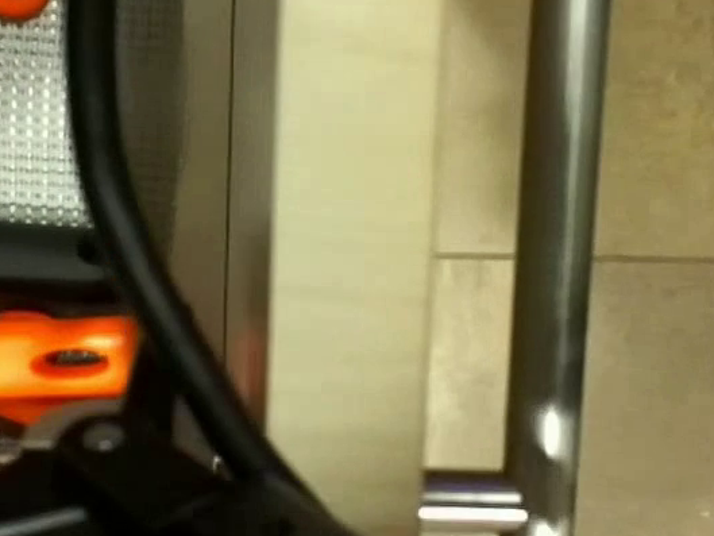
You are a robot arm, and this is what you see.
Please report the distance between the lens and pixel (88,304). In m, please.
It's roughly 0.318 m from the lens.
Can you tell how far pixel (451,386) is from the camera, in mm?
It's roughly 875 mm from the lens.
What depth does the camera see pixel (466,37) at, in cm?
I'd estimate 83.3 cm.
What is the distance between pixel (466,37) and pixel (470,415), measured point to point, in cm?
roughly 32.6 cm
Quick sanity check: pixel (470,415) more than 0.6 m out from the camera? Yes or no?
Yes.
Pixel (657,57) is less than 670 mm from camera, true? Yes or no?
No.
